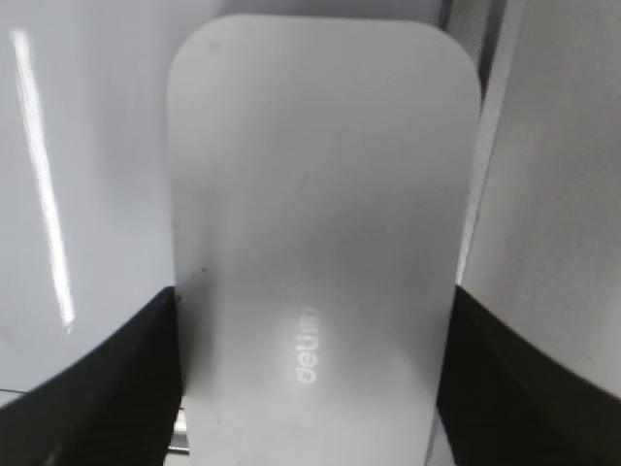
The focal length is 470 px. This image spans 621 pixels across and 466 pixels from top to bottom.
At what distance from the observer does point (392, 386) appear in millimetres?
106

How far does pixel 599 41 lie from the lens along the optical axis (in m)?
0.12

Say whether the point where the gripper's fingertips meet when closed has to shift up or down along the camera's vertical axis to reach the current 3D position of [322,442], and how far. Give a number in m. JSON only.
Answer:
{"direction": "down", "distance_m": 0.027}

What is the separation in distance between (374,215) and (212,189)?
32 millimetres

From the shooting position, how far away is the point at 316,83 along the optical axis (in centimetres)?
8.7

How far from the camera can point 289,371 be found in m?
0.10

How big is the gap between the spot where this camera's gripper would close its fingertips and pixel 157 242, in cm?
5.1

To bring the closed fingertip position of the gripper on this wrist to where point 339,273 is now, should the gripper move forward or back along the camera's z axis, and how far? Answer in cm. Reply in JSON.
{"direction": "back", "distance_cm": 2.5}

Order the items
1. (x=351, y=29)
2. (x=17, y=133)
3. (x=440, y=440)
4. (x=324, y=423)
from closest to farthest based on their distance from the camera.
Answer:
(x=351, y=29)
(x=324, y=423)
(x=17, y=133)
(x=440, y=440)

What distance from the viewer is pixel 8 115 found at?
12.9 centimetres

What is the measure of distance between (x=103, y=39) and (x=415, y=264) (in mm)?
94

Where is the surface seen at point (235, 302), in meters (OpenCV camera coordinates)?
(-0.016, 0.018, 0.100)

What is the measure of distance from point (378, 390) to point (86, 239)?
9.4cm

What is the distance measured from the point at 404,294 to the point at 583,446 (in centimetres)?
4.4

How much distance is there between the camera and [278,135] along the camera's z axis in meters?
0.09

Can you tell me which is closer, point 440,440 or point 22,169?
point 22,169

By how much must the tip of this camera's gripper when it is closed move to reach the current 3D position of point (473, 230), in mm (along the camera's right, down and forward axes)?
(48, -21, 17)

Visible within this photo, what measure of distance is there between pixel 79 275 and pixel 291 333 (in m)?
0.08

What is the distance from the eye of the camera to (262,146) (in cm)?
9.0

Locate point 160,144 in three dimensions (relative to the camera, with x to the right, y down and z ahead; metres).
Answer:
(-0.041, -0.019, 0.129)

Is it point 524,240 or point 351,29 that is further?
point 524,240

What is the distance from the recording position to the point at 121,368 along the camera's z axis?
0.265ft

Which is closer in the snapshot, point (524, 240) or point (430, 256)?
point (430, 256)

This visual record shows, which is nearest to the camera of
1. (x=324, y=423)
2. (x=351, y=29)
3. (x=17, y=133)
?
(x=351, y=29)

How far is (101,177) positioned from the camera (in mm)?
134

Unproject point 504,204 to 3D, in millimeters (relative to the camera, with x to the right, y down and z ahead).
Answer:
(55, -3, 137)

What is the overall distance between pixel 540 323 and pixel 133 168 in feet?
0.43
